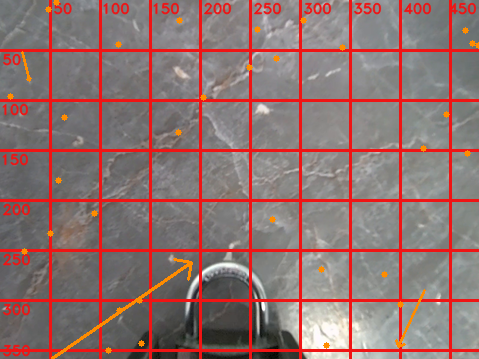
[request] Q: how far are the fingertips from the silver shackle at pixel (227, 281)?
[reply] About 2.2 centimetres.
